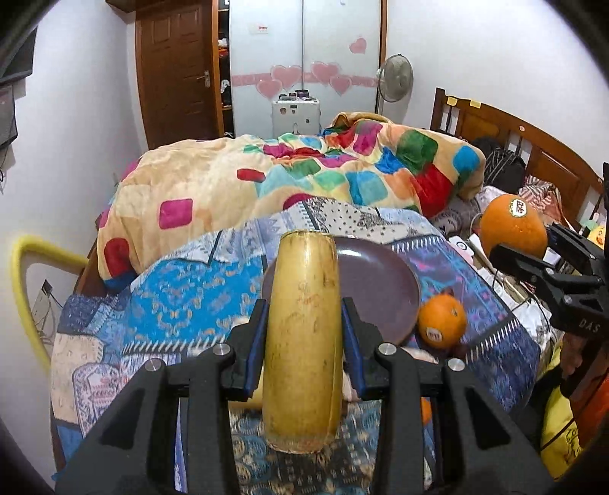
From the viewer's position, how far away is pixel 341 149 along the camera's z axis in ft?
3.269

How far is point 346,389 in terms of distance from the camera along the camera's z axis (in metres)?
0.183

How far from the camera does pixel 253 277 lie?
0.309m

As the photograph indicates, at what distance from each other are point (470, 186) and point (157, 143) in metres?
2.790

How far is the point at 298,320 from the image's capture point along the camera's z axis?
0.301 ft

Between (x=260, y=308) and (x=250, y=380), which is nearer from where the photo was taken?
(x=250, y=380)

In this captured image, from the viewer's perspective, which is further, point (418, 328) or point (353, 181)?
point (353, 181)

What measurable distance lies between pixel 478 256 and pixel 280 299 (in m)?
0.766

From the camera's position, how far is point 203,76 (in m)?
1.760

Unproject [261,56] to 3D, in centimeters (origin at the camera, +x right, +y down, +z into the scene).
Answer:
(-36.3, -154.8, 142.8)

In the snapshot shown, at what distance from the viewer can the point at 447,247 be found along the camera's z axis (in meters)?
0.351

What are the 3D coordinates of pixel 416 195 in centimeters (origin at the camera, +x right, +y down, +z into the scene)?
(31.9, -14.2, 60.7)

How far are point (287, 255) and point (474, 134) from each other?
1.605 m

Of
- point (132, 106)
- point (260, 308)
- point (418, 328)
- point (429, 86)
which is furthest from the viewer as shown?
point (132, 106)

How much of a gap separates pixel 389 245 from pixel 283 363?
0.308m

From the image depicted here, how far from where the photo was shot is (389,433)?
0.140ft

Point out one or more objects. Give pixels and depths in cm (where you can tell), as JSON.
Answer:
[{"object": "dark purple plate", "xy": [377, 289], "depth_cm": 28.4}, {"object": "colourful blanket", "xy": [305, 171], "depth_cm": 67.4}, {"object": "patterned blue cloth", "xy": [190, 301], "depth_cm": 27.5}, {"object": "small orange", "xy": [443, 322], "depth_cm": 19.9}, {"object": "yellow foam-wrapped bar", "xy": [18, 291]}]

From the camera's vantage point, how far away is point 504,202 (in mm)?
123
